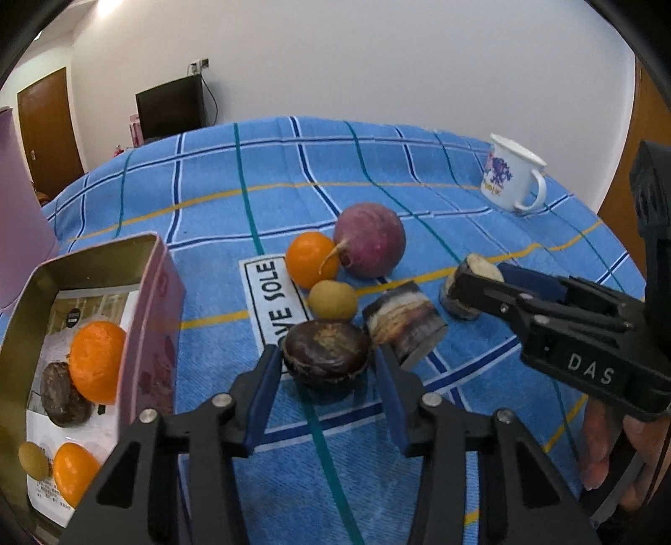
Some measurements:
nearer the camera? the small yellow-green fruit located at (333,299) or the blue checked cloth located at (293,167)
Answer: The small yellow-green fruit is nearer.
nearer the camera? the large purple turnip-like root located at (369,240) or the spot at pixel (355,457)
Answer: The spot at pixel (355,457) is nearer.
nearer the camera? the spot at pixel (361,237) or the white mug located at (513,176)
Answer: The spot at pixel (361,237) is nearer.
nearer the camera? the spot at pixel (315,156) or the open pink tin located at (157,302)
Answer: The open pink tin located at (157,302) is nearer.
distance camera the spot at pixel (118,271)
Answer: It's roughly 14.6 centimeters from the lens.
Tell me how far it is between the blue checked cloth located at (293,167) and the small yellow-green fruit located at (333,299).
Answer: About 21.2 centimeters apart.
